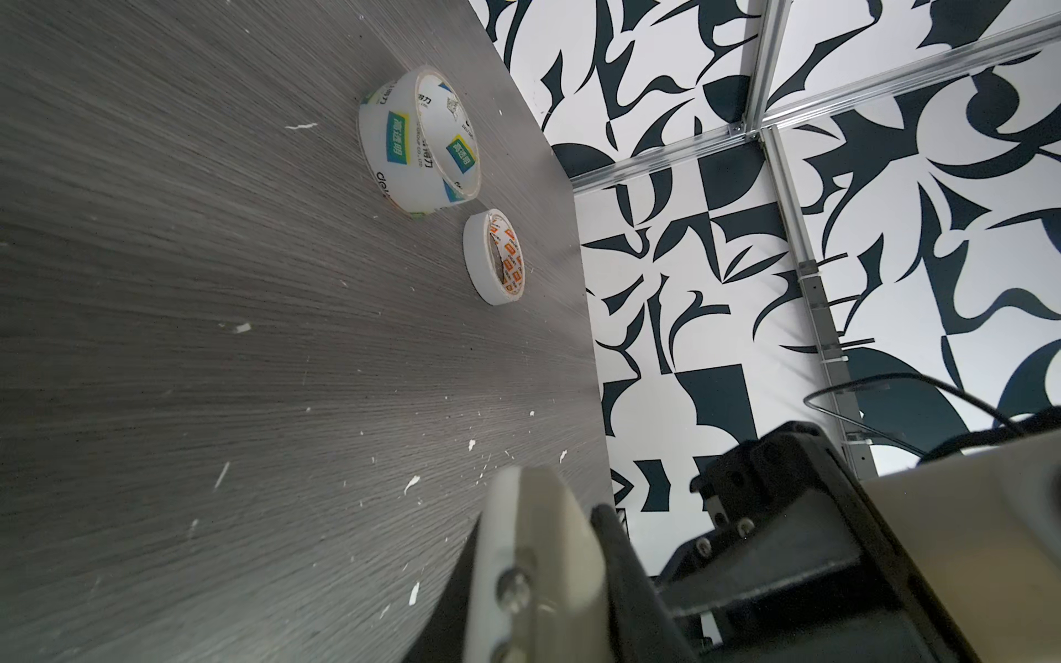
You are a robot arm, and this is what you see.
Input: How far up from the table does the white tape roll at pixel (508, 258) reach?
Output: 2.5 centimeters
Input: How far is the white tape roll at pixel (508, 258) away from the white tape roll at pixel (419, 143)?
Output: 20.1 centimeters
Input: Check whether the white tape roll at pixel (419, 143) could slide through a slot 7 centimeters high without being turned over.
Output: yes
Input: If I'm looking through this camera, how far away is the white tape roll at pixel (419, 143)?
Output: 24.3 centimeters
